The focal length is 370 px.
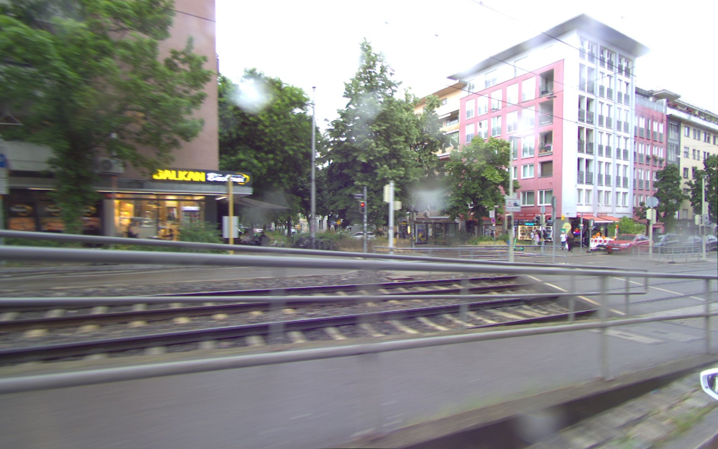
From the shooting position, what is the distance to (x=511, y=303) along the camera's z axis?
8.83m

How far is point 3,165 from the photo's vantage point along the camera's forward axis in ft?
38.9

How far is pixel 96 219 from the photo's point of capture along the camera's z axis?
55.3ft

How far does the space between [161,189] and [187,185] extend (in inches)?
44.0

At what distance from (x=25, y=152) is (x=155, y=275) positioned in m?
8.14

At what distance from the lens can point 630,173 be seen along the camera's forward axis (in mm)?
43470

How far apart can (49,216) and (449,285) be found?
17039 mm

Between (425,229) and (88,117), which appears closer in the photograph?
(88,117)

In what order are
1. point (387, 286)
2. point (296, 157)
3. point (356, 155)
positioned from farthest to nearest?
1. point (296, 157)
2. point (356, 155)
3. point (387, 286)

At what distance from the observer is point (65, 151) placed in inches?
510

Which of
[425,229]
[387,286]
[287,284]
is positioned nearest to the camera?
[287,284]

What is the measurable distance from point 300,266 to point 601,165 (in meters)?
37.5

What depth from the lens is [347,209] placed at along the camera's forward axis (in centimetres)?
2407

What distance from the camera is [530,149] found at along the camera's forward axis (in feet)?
129

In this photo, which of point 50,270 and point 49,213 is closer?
point 50,270

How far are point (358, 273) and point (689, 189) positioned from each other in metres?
56.6

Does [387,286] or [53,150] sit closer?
[387,286]

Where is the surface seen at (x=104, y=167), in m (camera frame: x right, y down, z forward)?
(-11.31, -2.51, 16.21)

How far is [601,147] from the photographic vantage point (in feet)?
128

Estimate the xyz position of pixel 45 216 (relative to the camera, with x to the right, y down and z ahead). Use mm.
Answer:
(-13664, -450, 15915)

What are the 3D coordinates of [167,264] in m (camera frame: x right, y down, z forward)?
(-7.40, 1.36, 14.05)

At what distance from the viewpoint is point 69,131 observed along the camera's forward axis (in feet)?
40.9

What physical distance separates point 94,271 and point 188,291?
586 centimetres
